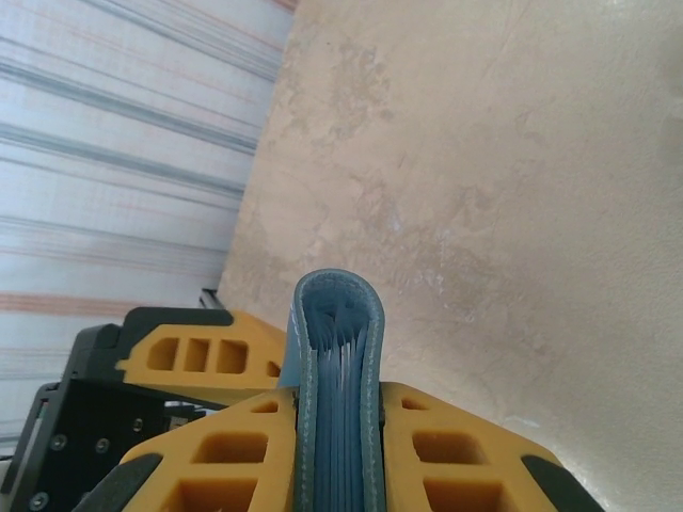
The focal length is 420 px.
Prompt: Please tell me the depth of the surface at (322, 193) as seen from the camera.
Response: 17.4 in

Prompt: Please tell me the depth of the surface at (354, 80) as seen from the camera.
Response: 16.8 in

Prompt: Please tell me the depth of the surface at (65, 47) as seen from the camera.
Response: 20.0 in

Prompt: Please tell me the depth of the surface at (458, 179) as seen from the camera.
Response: 11.8 in

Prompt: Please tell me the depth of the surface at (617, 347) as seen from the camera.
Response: 8.0 in

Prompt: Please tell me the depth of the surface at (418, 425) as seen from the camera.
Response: 2.8 in

